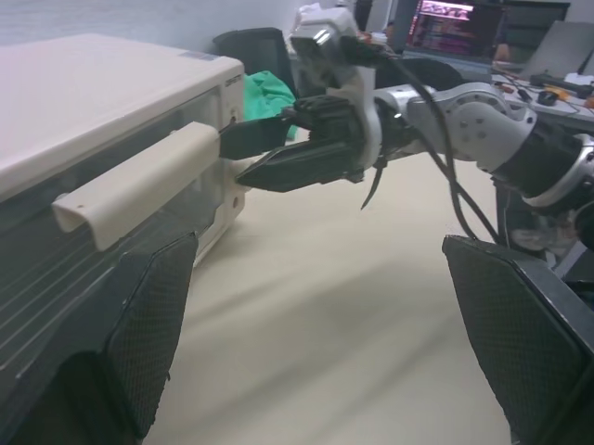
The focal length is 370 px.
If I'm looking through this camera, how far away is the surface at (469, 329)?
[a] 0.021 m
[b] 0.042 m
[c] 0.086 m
[c] 0.086 m
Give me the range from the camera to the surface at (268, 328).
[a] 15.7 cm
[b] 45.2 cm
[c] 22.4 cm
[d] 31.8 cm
[d] 31.8 cm
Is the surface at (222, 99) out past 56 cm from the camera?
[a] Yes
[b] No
[b] No
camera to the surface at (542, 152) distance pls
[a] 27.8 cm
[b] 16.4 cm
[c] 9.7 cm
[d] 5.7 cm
[a] 27.8 cm
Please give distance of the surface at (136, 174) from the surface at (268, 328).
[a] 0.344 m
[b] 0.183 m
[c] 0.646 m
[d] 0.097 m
[b] 0.183 m
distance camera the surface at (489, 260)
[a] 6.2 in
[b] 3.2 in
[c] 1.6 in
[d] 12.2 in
[b] 3.2 in
